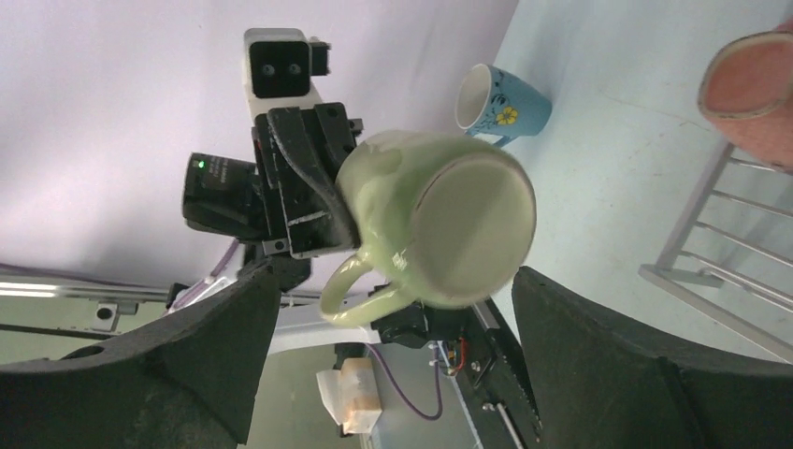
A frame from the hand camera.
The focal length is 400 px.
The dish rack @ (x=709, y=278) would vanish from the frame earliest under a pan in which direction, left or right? left
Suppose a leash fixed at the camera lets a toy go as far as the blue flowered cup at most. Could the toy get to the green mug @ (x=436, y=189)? yes
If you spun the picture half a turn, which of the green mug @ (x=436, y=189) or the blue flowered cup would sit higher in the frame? the green mug
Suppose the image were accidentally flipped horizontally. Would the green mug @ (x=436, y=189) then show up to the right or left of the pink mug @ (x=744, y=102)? right
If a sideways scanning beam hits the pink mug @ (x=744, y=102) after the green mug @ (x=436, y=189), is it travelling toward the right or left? right
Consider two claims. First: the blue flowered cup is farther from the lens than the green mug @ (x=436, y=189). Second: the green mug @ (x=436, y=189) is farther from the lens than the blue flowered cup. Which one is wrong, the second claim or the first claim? the second claim
